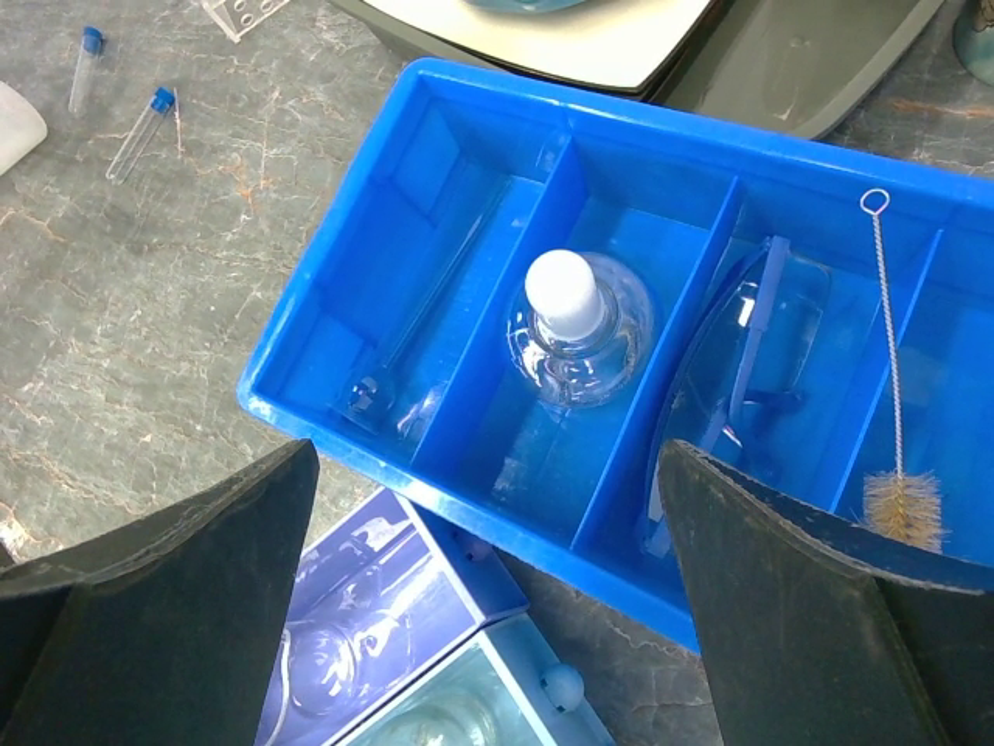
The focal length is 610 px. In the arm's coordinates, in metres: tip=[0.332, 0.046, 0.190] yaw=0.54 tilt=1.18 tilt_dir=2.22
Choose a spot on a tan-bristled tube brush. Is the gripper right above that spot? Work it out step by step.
Tan-bristled tube brush: pixel (903, 504)
Going straight down, the gripper lands at: (578, 512)
Error right in the image ≈ 0.131 m
Error up in the image ≈ -0.005 m
Image right, in the arm's axes = (cos(yaw), sin(yaw)) = (cos(0.54), sin(0.54)) = (0.858, 0.514)
Image up, in the arm's axes = (-sin(yaw), cos(yaw)) = (-0.514, 0.858)
Move = error right · image right + error up · image up = 0.131 · (0.858, 0.514) + (-0.005) · (-0.514, 0.858) = (0.115, 0.063) m
New position = tip + move = (0.332, 0.046) + (0.115, 0.063) = (0.447, 0.109) m
Length of the move = √(0.115² + 0.063²) = 0.131 m
Lined up (within 0.02 m)? 0.131 ≥ 0.02, so no
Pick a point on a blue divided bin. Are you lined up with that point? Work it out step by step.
Blue divided bin: pixel (485, 170)
Going straight down, the gripper lands at: (578, 512)
Error right in the image ≈ -0.045 m
Error up in the image ≈ 0.204 m
Image right, in the arm's axes = (cos(yaw), sin(yaw)) = (cos(0.54), sin(0.54)) = (0.858, 0.514)
Image up, in the arm's axes = (-sin(yaw), cos(yaw)) = (-0.514, 0.858)
Move = error right · image right + error up · image up = -0.045 · (0.858, 0.514) + 0.204 · (-0.514, 0.858) = (-0.143, 0.152) m
New position = tip + move = (0.332, 0.046) + (-0.143, 0.152) = (0.189, 0.198) m
Length of the move = √((-0.143)² + 0.152²) = 0.209 m
Lined up (within 0.02 m)? 0.209 ≥ 0.02, so no
